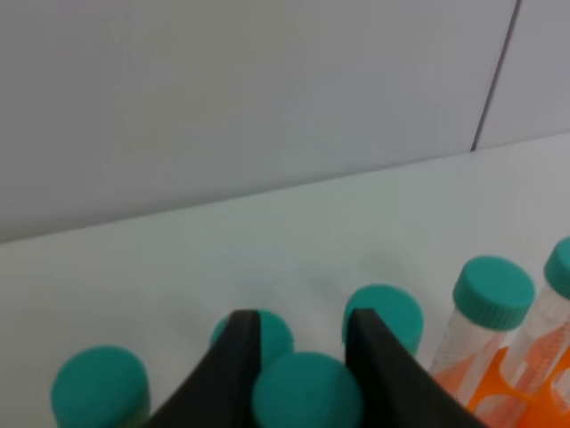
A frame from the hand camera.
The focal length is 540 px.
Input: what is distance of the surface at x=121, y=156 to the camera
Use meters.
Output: Maybe 0.344 meters.
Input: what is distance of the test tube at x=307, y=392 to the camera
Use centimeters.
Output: It's roughly 10.4 centimeters from the lens.
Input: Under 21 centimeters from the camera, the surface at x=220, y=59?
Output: Nope
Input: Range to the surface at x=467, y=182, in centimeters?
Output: 43.5 centimeters or so.
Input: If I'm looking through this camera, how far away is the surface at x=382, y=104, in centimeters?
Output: 41.2 centimeters, roughly.
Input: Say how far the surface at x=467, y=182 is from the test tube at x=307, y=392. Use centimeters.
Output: Best guess: 36.4 centimeters.
